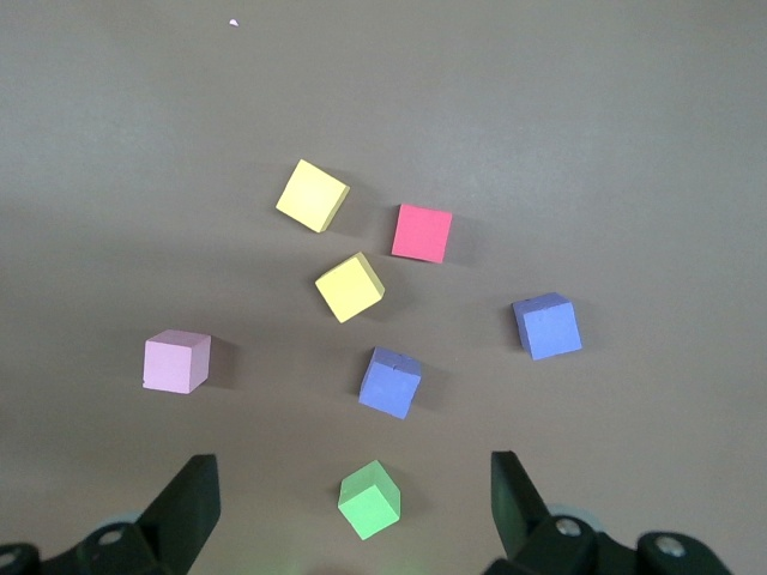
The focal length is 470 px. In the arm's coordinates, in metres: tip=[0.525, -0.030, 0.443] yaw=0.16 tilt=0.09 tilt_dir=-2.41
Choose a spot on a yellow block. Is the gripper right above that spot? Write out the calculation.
Yellow block: pixel (313, 197)
Going straight down, the gripper lands at: (399, 279)
Gap right in the image ≈ -0.096 m
Gap up in the image ≈ 0.105 m
Image right, in the arm's axes = (cos(yaw), sin(yaw)) = (cos(0.16), sin(0.16)) = (0.987, 0.159)
Image up, in the arm's axes = (-sin(yaw), cos(yaw)) = (-0.159, 0.987)
Move = gap right · image right + gap up · image up = -0.096 · (0.987, 0.159) + 0.105 · (-0.159, 0.987) = (-0.111, 0.088) m
Goal = tip + move = (0.525, -0.030) + (-0.111, 0.088) = (0.414, 0.058) m
Distance to move = √((-0.111)² + 0.088²) = 0.142 m
Lined up (within 0.02 m)? 0.142 ≥ 0.02, so no
